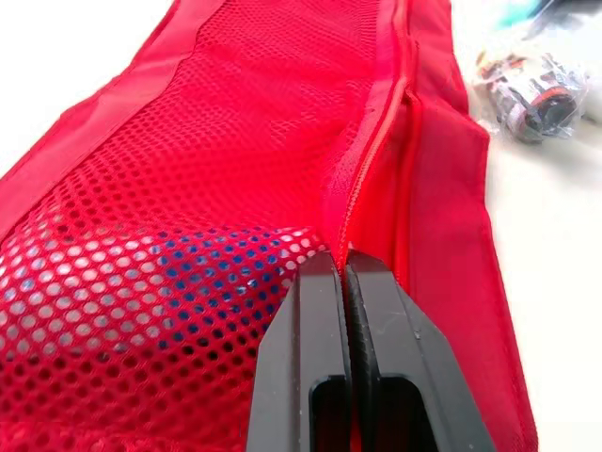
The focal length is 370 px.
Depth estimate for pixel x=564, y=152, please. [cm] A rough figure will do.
19 centimetres.
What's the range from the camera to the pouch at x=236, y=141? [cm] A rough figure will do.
13 centimetres.
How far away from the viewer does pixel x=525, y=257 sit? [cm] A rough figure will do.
15 centimetres.
